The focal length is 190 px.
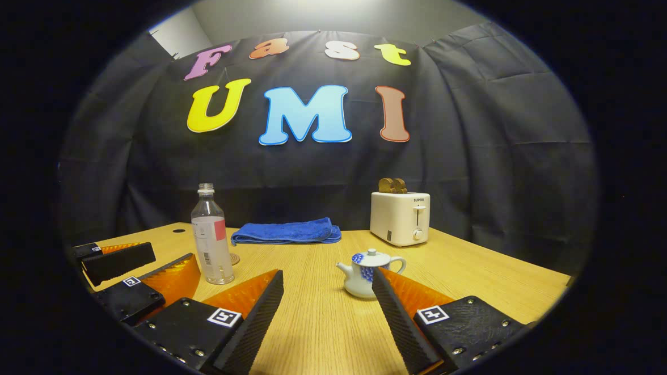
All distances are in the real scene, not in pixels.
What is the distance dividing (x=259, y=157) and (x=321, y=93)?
1.289 ft

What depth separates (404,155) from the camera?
72.1 cm

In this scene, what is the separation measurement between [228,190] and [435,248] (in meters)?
0.75

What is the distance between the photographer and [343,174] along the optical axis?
0.68 metres

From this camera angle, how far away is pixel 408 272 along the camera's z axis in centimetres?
31.5

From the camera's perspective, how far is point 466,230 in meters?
0.60

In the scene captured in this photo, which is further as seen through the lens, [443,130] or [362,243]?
[443,130]

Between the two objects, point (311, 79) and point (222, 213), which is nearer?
point (222, 213)

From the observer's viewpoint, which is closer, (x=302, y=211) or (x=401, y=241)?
(x=401, y=241)

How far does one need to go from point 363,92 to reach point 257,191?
648mm

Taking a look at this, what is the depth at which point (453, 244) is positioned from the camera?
443 millimetres

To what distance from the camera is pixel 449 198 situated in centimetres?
68.3

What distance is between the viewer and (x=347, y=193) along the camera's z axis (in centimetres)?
68.2

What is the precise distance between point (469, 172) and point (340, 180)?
0.57 m

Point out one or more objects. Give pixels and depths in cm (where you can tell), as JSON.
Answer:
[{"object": "folded blue towel", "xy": [286, 232], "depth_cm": 54.5}, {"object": "bottle", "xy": [210, 240], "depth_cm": 23.8}, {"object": "table", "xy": [313, 337]}, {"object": "small round coaster", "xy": [234, 259], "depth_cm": 34.9}, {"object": "white toaster", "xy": [400, 218], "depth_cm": 46.8}]

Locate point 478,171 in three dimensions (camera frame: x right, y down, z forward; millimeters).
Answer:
(617, -86, 587)

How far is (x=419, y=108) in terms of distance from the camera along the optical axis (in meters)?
0.74

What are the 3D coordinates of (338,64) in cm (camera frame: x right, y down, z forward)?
(3.4, -66.8, 68.3)
